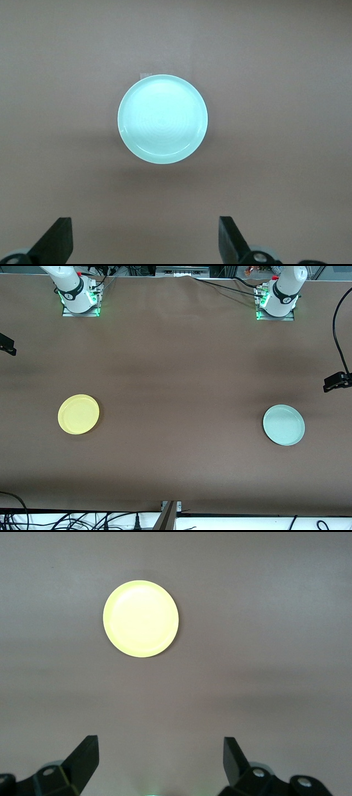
How far the fingers are from the green plate at pixel (162, 118)?
[a] 7 in
[b] 15 in
[c] 3 in
Answer: [b] 15 in
